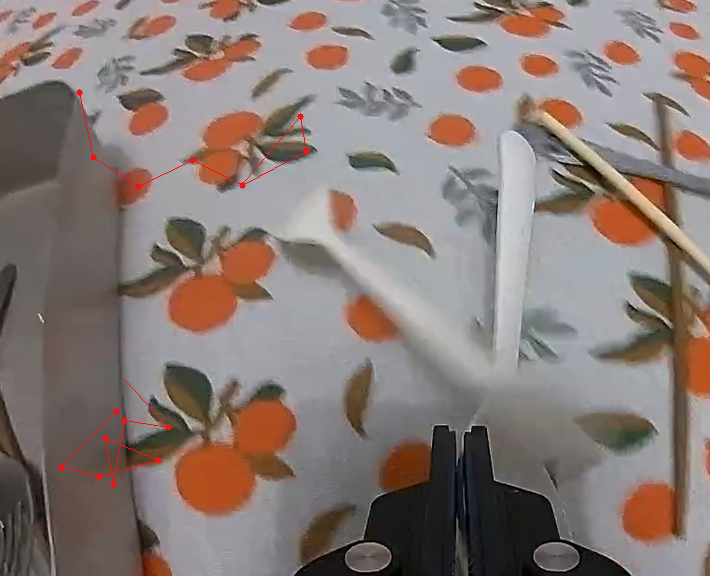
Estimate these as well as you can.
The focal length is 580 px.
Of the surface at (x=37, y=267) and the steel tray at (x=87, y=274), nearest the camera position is the steel tray at (x=87, y=274).
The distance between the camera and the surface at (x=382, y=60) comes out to 11 inches.
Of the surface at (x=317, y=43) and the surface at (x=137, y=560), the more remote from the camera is the surface at (x=317, y=43).
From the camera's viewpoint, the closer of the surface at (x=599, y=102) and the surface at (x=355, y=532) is the surface at (x=355, y=532).
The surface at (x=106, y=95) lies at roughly 11 inches from the camera.
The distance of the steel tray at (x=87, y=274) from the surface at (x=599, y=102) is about 9 inches.
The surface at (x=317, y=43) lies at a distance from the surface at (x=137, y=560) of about 10 inches.
